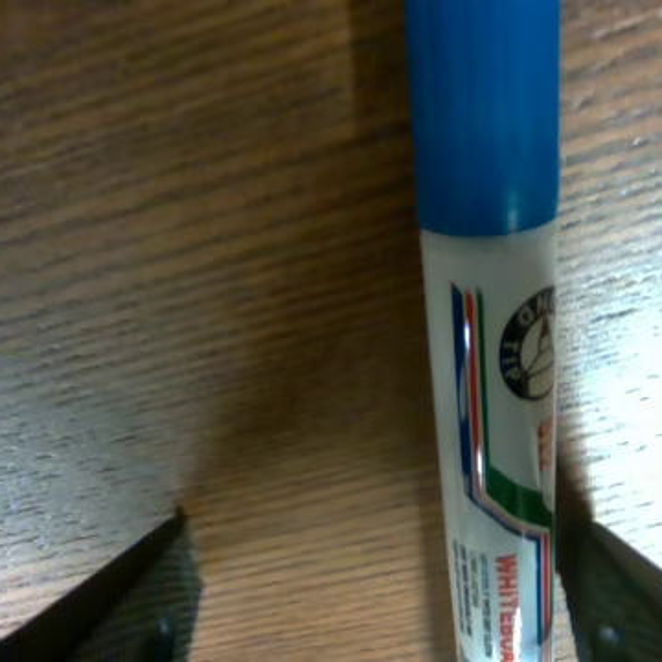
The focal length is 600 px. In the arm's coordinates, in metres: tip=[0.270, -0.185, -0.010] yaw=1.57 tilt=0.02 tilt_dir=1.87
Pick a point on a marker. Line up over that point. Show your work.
Marker: pixel (482, 43)
Spot straight below the gripper: (383, 542)
Gap right in the picture ≈ 0.008 m
Gap up in the picture ≈ 0.072 m
Picture right, in the arm's axes = (cos(yaw), sin(yaw)) = (cos(1.57), sin(1.57)) = (0.001, 1.000)
Picture up, in the arm's axes = (-sin(yaw), cos(yaw)) = (-1.000, 0.001)
Move = gap right × picture right + gap up × picture up = 0.008 × (0.001, 1.000) + 0.072 × (-1.000, 0.001) = (-0.072, 0.008) m
Goal = tip + move = (0.270, -0.185) + (-0.072, 0.008) = (0.198, -0.177) m
Length of the move = √((-0.072)² + 0.008²) = 0.072 m
Lined up already (within 0.02 m)? 0.072 ≥ 0.02, so no
